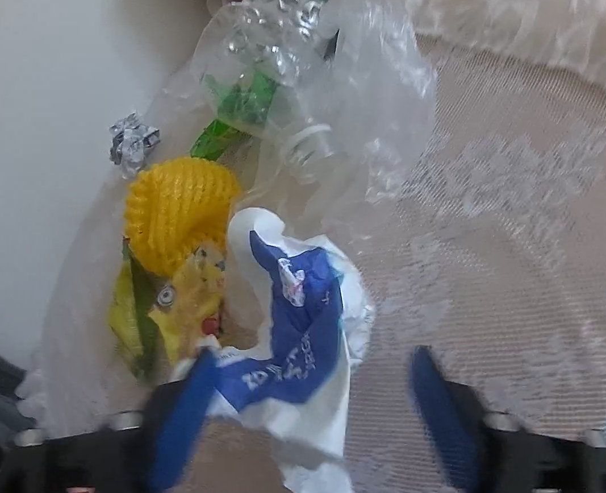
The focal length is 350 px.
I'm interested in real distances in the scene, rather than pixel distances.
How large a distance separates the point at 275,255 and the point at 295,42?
0.168m

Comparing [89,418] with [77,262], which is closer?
[89,418]

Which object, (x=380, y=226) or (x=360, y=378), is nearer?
(x=360, y=378)

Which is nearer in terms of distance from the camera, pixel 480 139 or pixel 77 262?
pixel 480 139

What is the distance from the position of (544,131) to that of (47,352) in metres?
0.632

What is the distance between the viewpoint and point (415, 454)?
125mm

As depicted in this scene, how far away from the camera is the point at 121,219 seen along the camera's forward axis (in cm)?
36.4

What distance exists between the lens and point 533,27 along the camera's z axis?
0.480ft

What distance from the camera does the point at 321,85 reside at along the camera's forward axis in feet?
0.550

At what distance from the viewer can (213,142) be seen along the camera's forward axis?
0.775 feet

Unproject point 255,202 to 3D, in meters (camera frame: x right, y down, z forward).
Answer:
(-0.032, -0.030, 0.231)

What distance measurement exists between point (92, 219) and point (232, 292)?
0.379m

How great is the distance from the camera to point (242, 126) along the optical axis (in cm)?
22.8

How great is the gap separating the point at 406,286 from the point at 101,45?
0.508 metres

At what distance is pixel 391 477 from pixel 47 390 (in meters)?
0.500

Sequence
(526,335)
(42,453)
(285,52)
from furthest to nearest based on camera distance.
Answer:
(285,52)
(526,335)
(42,453)

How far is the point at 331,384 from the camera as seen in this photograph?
11.1cm

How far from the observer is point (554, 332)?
11.0 cm

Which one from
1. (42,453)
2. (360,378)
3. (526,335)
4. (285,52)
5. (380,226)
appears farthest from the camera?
(285,52)

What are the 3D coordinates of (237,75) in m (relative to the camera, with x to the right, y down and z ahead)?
(-0.049, -0.126, 0.233)

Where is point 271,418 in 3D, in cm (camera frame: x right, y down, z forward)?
(-1.1, 5.9, 11.1)

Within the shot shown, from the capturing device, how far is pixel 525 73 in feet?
0.496

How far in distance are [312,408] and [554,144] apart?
0.160 m
